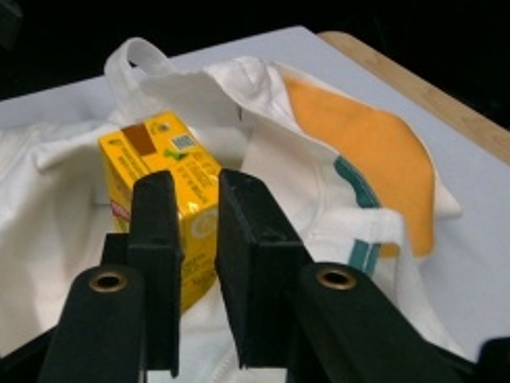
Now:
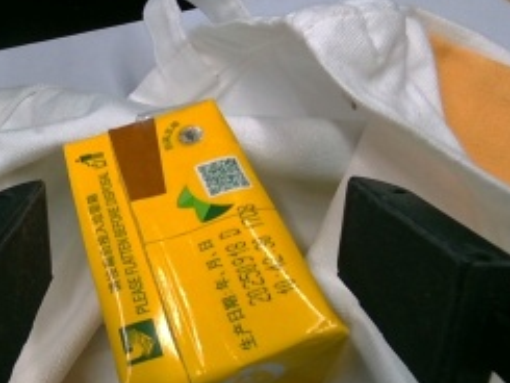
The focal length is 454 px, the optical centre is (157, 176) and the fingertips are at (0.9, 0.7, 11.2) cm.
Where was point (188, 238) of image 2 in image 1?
[171, 168]
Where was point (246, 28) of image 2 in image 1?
[180, 76]
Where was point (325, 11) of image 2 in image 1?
[223, 64]
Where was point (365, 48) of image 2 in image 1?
[246, 83]
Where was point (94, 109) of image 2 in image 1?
[96, 127]
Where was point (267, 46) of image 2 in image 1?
[192, 88]
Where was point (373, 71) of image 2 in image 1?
[252, 94]
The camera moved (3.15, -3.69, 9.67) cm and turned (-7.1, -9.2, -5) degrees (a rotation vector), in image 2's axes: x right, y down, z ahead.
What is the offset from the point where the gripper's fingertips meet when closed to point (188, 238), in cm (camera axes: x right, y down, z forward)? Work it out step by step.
In image 1: (171, 168)
Lens distortion: small
Without the rotation = (171, 168) rotated by (7.1, 9.2, 5) degrees = (249, 115)
Disparity in y = 115 - 238 = -123 px
Pixels from centre = 115 - 176 = -61 px
Depth = (focal length * move down - pixels from centre * move ahead) / disparity = (454 * (-3.69) - (-61) * 9.67) / (-123) = (-1675.26 - (-589.87)) / (-123) = -1085.39 / (-123) = 8.8 cm
Right of the camera = (x - centre x) * depth / focal length = (188 - 157) * 8.8 / 454 = 0.6 cm
Down from the camera = (y - centre y) * depth / focal length = (238 - 176) * 8.8 / 454 = 1.2 cm
Offset = (right, down, depth) - fingertips = (0.6, 1.2, 8.8) - (0.9, 0.7, 11.2) = (-0.3, 0.5, -2.4) cm
Would the fingertips close on that exact spot? yes
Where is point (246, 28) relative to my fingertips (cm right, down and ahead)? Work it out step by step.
In image 1: (180, 76)
Lens distortion: small
Without the rotation = (180, 76) rotated by (7.1, 9.2, 5) degrees = (268, 18)
Disparity in x = 268 - 246 = 22 px
Pixels from centre = 268 - 157 = 111 px
Depth = (focal length * move right - pixels from centre * move ahead) / disparity = (454 * 3.15 - 111 * 9.67) / 22 = (1430.1 - 1073.37) / 22 = 356.73 / 22 = 16.2 cm
Right of the camera = (x - centre x) * depth / focal length = (246 - 157) * 16.2 / 454 = 3.2 cm
Down from the camera = (y - centre y) * depth / focal length = (28 - 176) * 16.2 / 454 = -5.3 cm
Offset = (right, down, depth) - fingertips = (3.2, -5.3, 16.2) - (0.9, 0.7, 11.2) = (2.3, -6.0, 5.0) cm
Would the fingertips close on that exact spot? no
